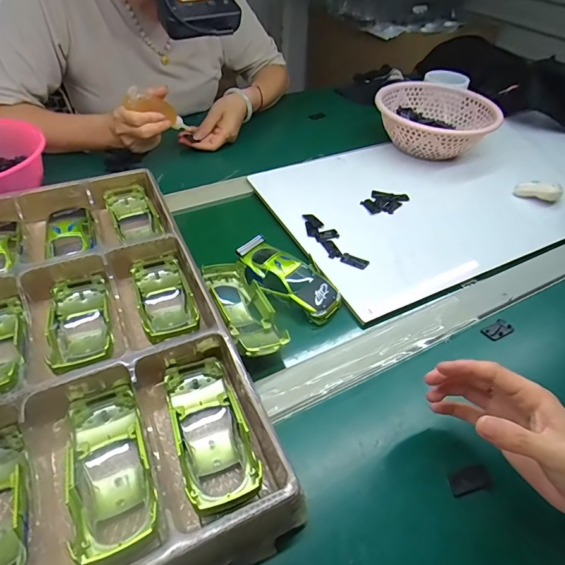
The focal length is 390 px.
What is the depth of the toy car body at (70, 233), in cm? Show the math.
Opposite edges: (46, 234), (95, 234)
True span ≈ 5.9 cm
Span in pixels = 95 - 46 = 49 px
Depth = focal length · true span / span in pixels = 390 · 5.9 / 49 = 47.0 cm
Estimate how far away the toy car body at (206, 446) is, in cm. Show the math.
Opposite edges: (191, 363), (228, 509)
True span ≈ 11.9 cm
Span in pixels = √((228 - 191)² + (509 - 363)²) = 151 px
Depth = focal length · true span / span in pixels = 390 · 11.9 / 151 = 30.7 cm
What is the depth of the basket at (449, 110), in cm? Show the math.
Opposite edges: (374, 99), (503, 122)
True span ≈ 22.6 cm
Span in pixels = √((503 - 374)² + (122 - 99)²) = 131 px
Depth = focal length · true span / span in pixels = 390 · 22.6 / 131 = 67.3 cm
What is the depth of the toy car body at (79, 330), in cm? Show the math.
Opposite edges: (79, 279), (79, 367)
True span ≈ 8.7 cm
Span in pixels = 367 - 279 = 88 px
Depth = focal length · true span / span in pixels = 390 · 8.7 / 88 = 38.6 cm
